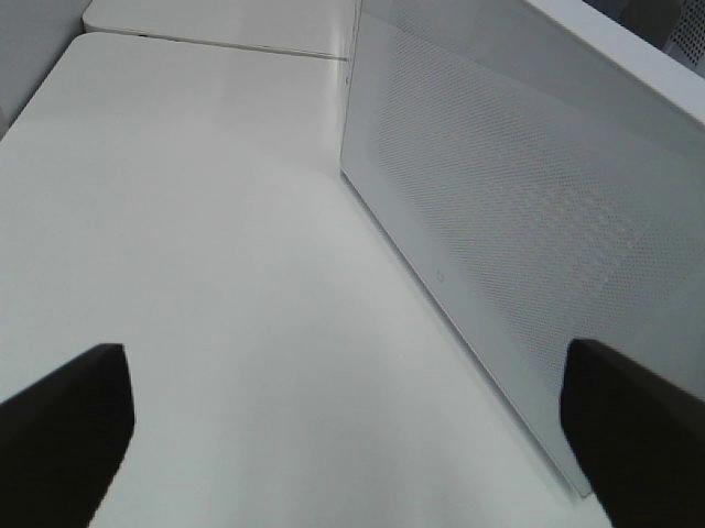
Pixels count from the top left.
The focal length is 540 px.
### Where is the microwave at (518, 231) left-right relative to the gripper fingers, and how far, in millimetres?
right: 104

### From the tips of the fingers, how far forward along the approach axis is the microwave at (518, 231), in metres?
0.206

